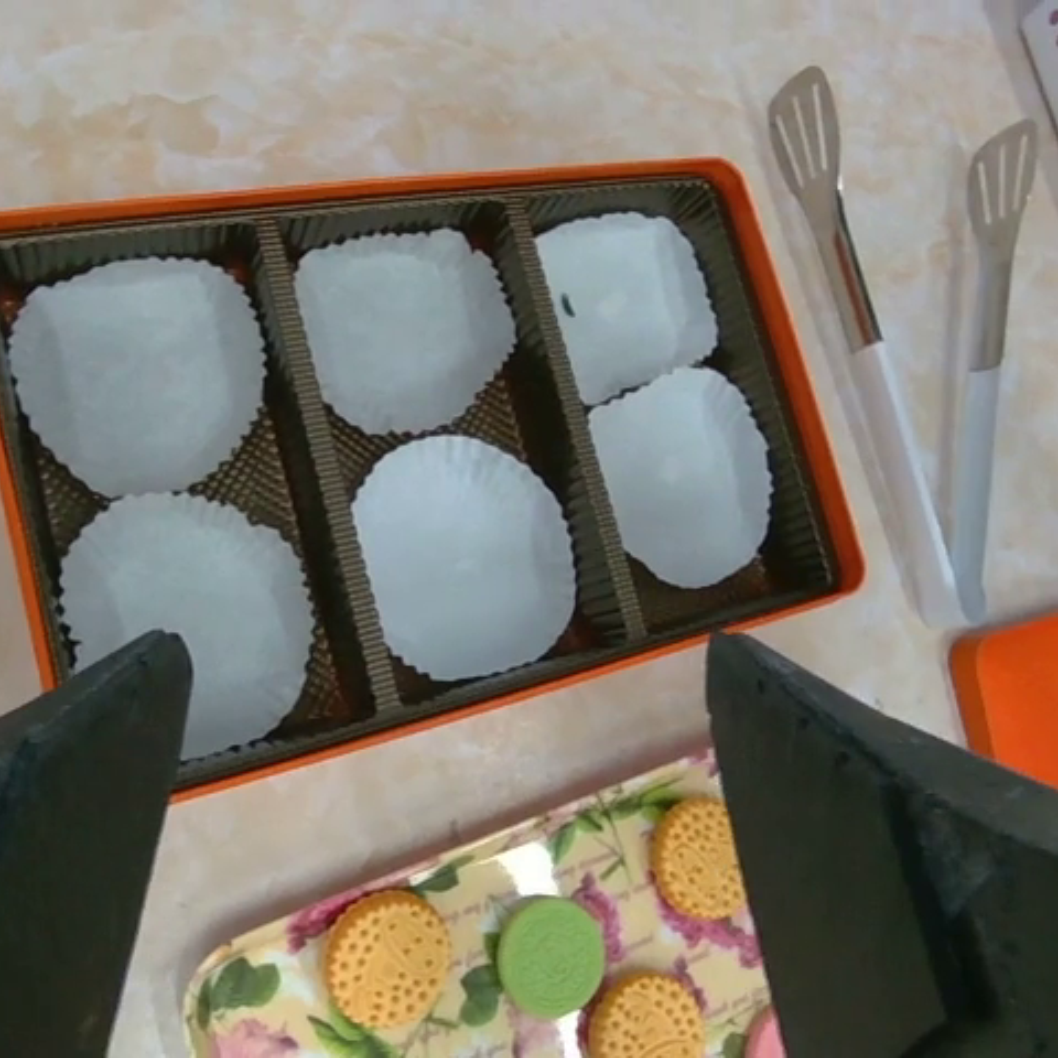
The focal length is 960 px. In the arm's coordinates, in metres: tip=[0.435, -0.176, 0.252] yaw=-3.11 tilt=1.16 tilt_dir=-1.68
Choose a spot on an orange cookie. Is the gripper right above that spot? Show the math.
Orange cookie: at (384, 946)
Where the gripper would land: (255, 728)
Error right in the image ≈ 0.050 m
Error up in the image ≈ -0.075 m
Image right, in the arm's axes = (cos(yaw), sin(yaw)) = (cos(-3.11), sin(-3.11)) = (-1.000, -0.032)
Image up, in the arm's axes = (-sin(yaw), cos(yaw)) = (0.032, -1.000)
Move = error right * image right + error up * image up = 0.050 * (-1.000, -0.032) + (-0.075) * (0.032, -1.000) = (-0.052, 0.073) m
New position = tip + move = (0.435, -0.176) + (-0.052, 0.073) = (0.383, -0.103) m
Length of the move = sqrt((-0.052)^2 + 0.073^2) = 0.090 m
Lined up (within 0.02 m)? 0.090 >= 0.02, so no
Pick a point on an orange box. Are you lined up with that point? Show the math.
Orange box: at (697, 175)
Where the gripper would land: (255, 728)
Error right in the image ≈ 0.174 m
Error up in the image ≈ 0.243 m
Image right, in the arm's axes = (cos(yaw), sin(yaw)) = (cos(-3.11), sin(-3.11)) = (-1.000, -0.032)
Image up, in the arm's axes = (-sin(yaw), cos(yaw)) = (0.032, -1.000)
Move = error right * image right + error up * image up = 0.174 * (-1.000, -0.032) + 0.243 * (0.032, -1.000) = (-0.166, -0.249) m
New position = tip + move = (0.435, -0.176) + (-0.166, -0.249) = (0.269, -0.425) m
Length of the move = sqrt((-0.166)^2 + (-0.249)^2) = 0.299 m
Lined up (within 0.02 m)? 0.299 >= 0.02, so no
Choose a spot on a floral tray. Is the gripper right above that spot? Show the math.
Floral tray: at (574, 854)
Where the gripper would land: (255, 728)
Error right in the image ≈ 0.134 m
Error up in the image ≈ -0.046 m
Image right, in the arm's axes = (cos(yaw), sin(yaw)) = (cos(-3.11), sin(-3.11)) = (-1.000, -0.032)
Image up, in the arm's axes = (-sin(yaw), cos(yaw)) = (0.032, -1.000)
Move = error right * image right + error up * image up = 0.134 * (-1.000, -0.032) + (-0.046) * (0.032, -1.000) = (-0.135, 0.042) m
New position = tip + move = (0.435, -0.176) + (-0.135, 0.042) = (0.300, -0.134) m
Length of the move = sqrt((-0.135)^2 + 0.042^2) = 0.141 m
Lined up (within 0.02 m)? 0.141 >= 0.02, so no
